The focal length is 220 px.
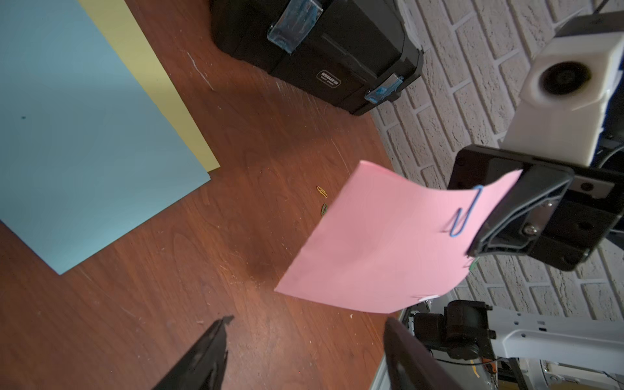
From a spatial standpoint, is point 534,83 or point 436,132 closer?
point 534,83

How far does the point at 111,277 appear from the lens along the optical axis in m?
0.188

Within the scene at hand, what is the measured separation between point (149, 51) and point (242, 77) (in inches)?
4.73

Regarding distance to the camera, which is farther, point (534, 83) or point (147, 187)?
point (147, 187)

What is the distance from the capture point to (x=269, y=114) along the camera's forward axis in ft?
1.186

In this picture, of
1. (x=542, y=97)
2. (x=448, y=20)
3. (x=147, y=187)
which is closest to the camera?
(x=542, y=97)

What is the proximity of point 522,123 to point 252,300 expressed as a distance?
0.972ft

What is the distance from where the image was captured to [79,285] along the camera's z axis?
174 mm

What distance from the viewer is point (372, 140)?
1.969ft

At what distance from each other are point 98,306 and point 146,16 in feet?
0.999

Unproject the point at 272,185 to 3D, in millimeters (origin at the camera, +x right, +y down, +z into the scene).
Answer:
(-52, -22, 328)

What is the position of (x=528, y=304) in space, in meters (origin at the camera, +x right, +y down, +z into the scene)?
(0.597, 0.261, 0.590)

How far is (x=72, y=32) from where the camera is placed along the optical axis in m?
0.213

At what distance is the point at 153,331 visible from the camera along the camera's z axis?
0.645 feet

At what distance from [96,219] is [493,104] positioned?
728 millimetres

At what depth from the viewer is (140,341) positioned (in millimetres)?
189

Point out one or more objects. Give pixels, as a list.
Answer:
- blue paperclip (468, 213)

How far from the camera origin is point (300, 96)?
0.431m
